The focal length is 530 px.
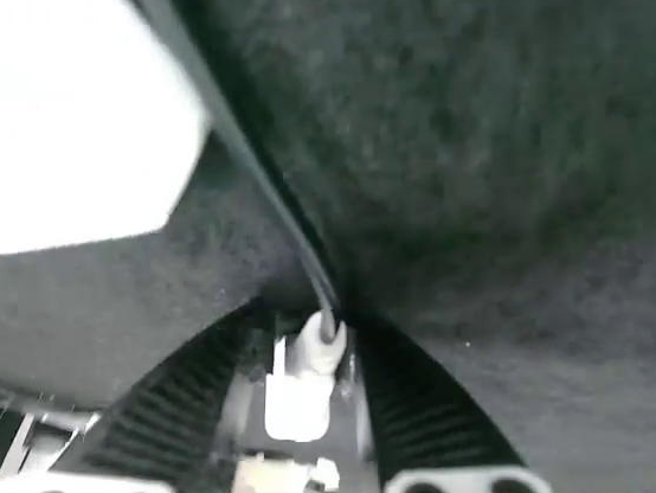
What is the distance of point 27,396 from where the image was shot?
0.691 ft

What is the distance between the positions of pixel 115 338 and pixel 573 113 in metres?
0.130

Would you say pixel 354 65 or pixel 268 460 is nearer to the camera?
pixel 354 65

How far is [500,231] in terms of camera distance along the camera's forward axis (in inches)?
3.40

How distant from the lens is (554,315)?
0.103 metres

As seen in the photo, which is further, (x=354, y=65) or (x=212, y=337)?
(x=212, y=337)

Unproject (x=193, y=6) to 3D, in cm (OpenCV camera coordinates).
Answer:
(-1.6, -2.9, 6.5)

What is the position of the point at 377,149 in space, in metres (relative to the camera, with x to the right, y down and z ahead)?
(0.007, -0.014, 0.078)

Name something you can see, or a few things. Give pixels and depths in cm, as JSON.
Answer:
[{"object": "small white plug", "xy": [301, 385], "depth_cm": 12.5}]

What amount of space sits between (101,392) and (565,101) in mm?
183

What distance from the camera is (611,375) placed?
117 mm

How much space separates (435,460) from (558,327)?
40 millimetres

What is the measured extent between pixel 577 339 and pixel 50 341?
0.143 meters

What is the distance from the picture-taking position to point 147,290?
4.90 inches

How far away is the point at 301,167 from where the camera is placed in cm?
8.3

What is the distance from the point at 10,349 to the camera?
170 mm

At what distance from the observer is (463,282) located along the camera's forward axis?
100 mm

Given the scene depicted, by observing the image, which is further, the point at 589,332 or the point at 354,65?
the point at 589,332
